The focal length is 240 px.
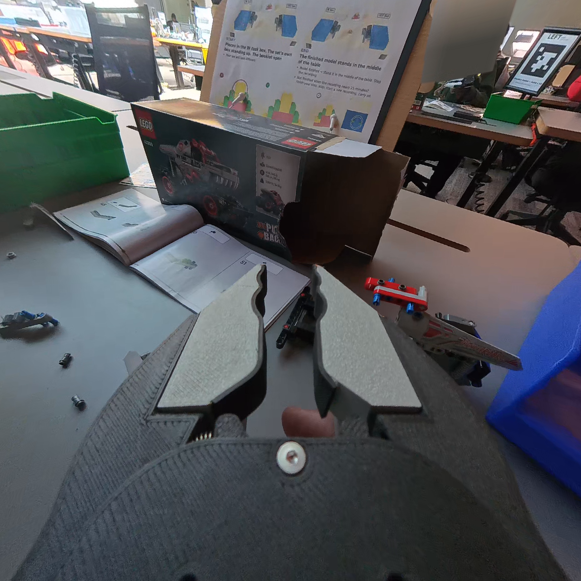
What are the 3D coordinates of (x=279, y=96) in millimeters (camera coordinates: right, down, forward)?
(-17, -298, 375)

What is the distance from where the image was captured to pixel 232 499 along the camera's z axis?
1.73 inches

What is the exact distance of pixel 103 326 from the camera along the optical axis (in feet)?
0.81

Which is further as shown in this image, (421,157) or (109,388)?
(421,157)

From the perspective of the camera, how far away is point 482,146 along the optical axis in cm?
124.9

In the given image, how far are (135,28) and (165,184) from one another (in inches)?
59.65

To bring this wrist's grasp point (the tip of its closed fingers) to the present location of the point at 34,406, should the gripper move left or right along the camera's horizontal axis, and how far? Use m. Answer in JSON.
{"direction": "left", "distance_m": 0.202}

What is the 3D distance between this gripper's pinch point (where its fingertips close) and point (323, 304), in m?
0.06

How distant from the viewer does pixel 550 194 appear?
154.9cm

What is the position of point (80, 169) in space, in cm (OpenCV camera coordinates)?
(-35.0, -20.1, 40.7)

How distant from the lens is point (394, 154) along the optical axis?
270mm

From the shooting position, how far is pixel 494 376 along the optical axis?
9.70 inches

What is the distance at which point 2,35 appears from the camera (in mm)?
3225

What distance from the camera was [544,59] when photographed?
153.6 centimetres

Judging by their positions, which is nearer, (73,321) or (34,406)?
(34,406)

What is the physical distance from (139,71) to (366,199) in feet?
5.63

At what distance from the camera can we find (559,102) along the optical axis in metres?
2.35

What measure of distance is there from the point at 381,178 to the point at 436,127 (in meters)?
1.49

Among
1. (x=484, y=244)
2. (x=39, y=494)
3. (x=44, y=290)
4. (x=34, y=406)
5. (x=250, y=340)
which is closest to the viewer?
(x=250, y=340)

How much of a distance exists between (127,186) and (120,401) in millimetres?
518

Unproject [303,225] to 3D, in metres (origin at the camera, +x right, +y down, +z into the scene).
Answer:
(0.018, -0.094, 0.352)

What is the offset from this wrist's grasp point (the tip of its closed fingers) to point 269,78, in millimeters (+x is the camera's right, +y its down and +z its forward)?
(-31, -311, 221)

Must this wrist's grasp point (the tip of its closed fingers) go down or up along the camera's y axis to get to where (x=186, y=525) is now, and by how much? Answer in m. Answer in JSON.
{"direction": "down", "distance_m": 0.054}

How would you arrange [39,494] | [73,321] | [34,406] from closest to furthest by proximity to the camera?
[39,494] < [34,406] < [73,321]

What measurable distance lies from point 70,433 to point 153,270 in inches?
6.83

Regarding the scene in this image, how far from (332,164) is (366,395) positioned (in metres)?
0.27

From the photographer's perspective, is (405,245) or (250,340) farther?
(405,245)
